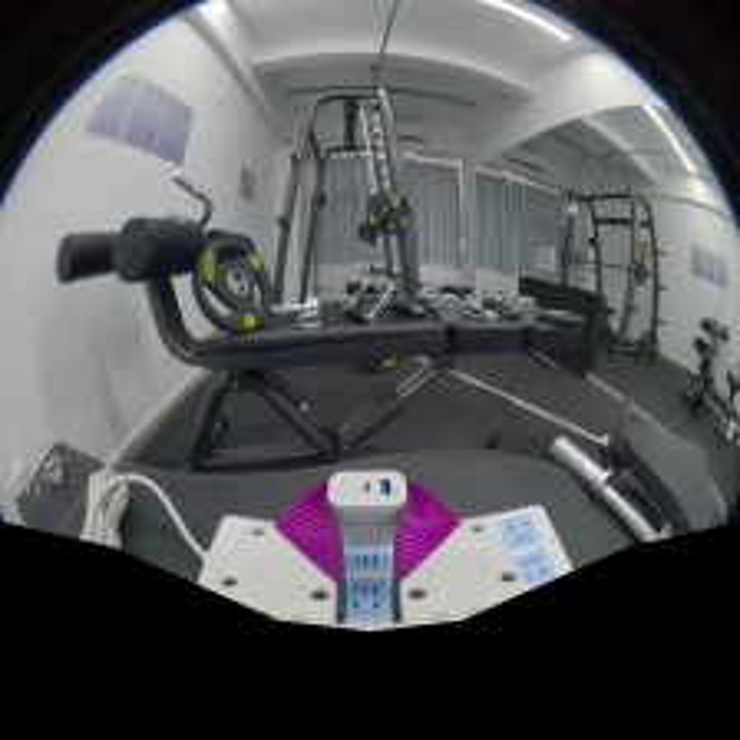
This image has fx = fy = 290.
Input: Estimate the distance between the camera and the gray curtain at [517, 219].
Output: 160.8 inches.
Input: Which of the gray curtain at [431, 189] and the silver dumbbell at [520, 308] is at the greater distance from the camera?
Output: The gray curtain.
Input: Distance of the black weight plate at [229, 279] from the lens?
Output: 25.6 inches.
